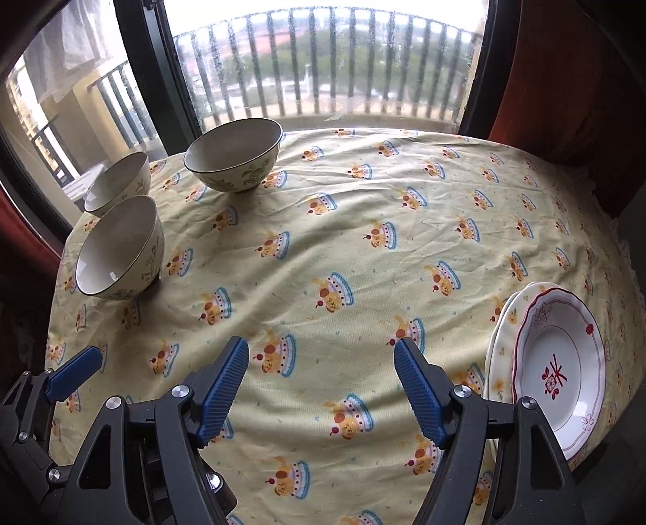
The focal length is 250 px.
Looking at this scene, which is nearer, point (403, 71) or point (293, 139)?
point (293, 139)

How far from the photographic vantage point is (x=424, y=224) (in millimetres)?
270

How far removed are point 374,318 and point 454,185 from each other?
0.785ft

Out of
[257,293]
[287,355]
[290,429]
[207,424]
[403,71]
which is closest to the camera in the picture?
[207,424]

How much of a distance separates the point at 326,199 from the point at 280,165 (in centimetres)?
10.0

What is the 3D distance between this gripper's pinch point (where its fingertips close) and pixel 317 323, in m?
0.089

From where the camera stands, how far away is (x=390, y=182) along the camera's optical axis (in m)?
0.302

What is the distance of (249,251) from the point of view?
0.256 meters

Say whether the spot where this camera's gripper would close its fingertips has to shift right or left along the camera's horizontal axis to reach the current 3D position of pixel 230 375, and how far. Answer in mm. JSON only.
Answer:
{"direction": "left", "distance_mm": 38}

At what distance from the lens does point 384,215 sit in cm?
27.6

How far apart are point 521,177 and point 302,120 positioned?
1.691 feet

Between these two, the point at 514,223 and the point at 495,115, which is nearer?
the point at 514,223

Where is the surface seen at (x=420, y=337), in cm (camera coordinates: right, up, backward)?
(9.0, -5.5, -20.9)

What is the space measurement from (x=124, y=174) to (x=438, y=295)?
479 millimetres

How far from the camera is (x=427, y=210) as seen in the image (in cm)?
28.1

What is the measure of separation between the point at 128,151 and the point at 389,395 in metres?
2.780

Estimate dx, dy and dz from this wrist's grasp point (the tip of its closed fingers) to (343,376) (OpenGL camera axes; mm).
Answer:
(18, -46, -67)

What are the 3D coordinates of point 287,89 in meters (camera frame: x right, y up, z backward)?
(-0.077, 0.435, -0.452)

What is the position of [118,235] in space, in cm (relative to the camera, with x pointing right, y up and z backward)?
(-24.4, 5.0, -22.5)

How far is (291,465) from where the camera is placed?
0.524ft

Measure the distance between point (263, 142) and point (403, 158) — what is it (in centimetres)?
20.6

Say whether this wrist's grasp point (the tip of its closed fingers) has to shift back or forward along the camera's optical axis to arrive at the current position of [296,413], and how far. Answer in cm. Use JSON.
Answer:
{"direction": "forward", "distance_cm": 5.2}

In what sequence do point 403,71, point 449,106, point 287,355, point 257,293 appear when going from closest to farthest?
point 287,355 < point 257,293 < point 403,71 < point 449,106

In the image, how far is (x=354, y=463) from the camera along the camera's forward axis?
0.523 feet

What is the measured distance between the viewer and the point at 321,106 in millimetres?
500

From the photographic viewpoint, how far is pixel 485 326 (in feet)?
0.683

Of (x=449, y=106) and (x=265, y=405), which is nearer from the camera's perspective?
(x=265, y=405)
